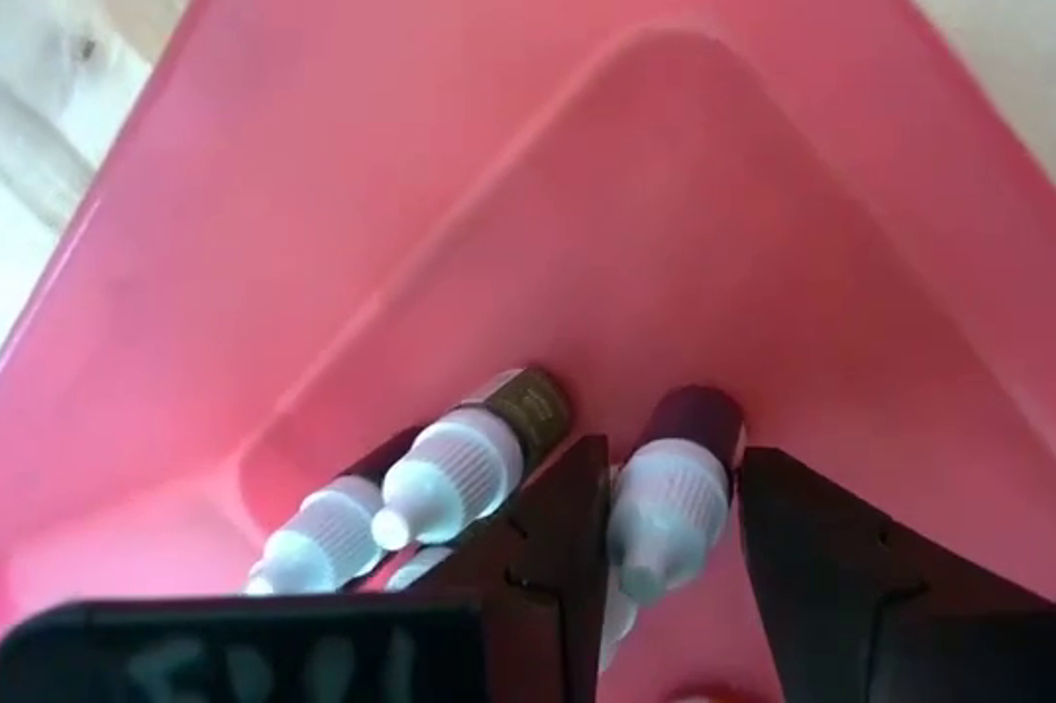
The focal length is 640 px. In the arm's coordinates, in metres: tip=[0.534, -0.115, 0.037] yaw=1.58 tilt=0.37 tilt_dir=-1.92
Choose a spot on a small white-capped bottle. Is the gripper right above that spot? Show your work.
Small white-capped bottle: pixel (672, 493)
Where the gripper would land: (682, 466)
Offset right in the image ≈ 0.003 m
Offset up in the image ≈ 0.003 m
Image right, in the arm's axes = (cos(yaw), sin(yaw)) = (cos(1.58), sin(1.58)) = (-0.009, 1.000)
Image up, in the arm's axes = (-sin(yaw), cos(yaw)) = (-1.000, -0.009)
Move = offset right * image right + offset up * image up = 0.003 * (-0.009, 1.000) + 0.003 * (-1.000, -0.009) = (-0.003, 0.003) m
Goal = tip + move = (0.534, -0.115) + (-0.003, 0.003) = (0.531, -0.112) m
Length of the move = sqrt((-0.003)^2 + 0.003^2) = 0.004 m
Lined up (within 0.02 m)? 0.004 < 0.02, so yes
